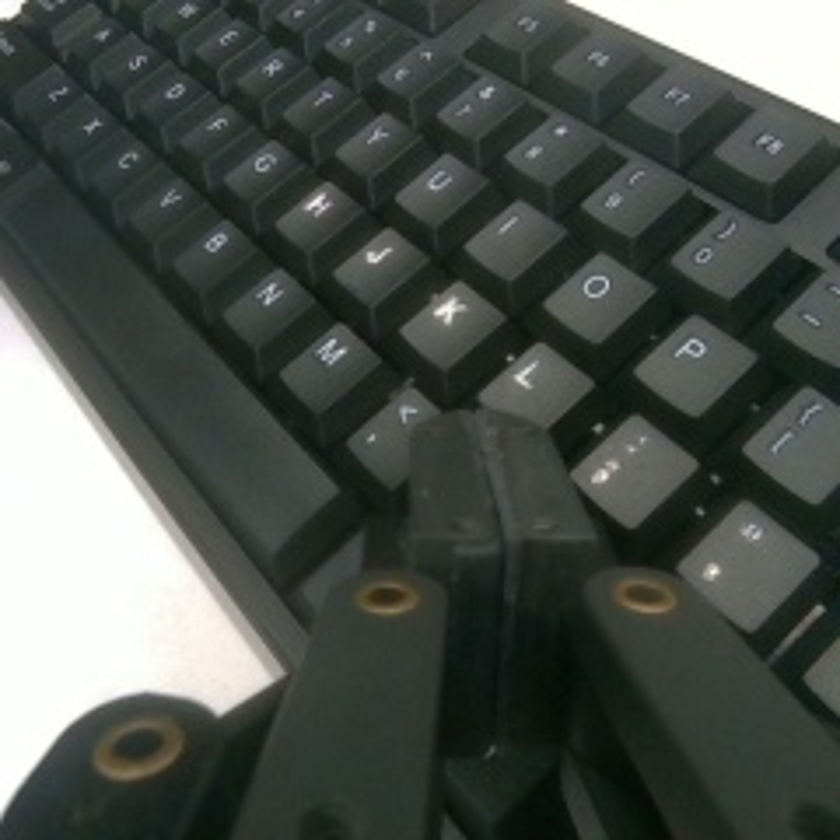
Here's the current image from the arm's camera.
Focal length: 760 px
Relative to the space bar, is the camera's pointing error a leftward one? no
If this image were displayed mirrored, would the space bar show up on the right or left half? right
